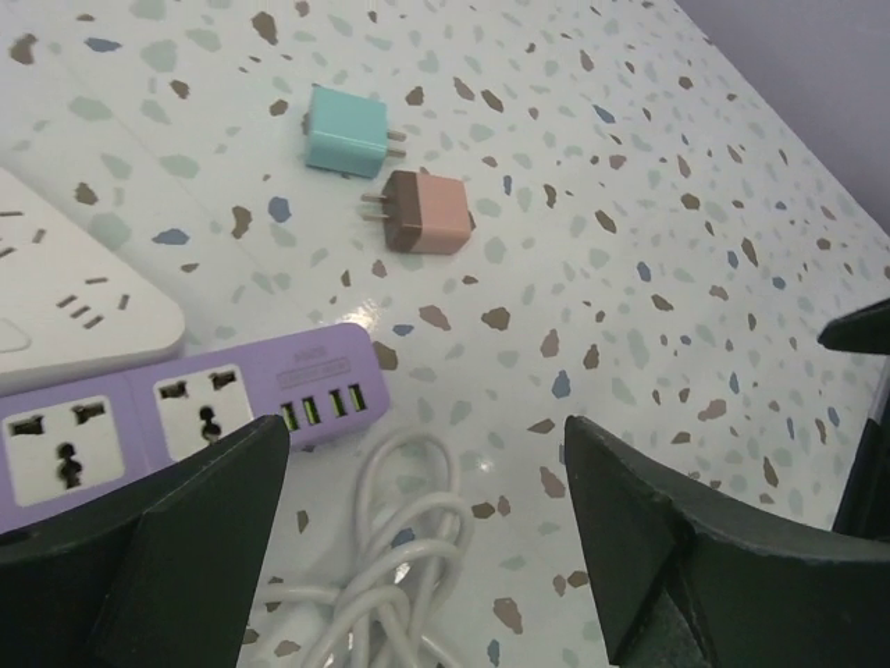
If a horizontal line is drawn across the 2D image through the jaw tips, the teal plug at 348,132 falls above it.
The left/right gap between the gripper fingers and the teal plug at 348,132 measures 5 cm to the left.
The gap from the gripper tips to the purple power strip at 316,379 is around 11 cm.
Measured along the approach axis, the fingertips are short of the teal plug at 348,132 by 20 cm.
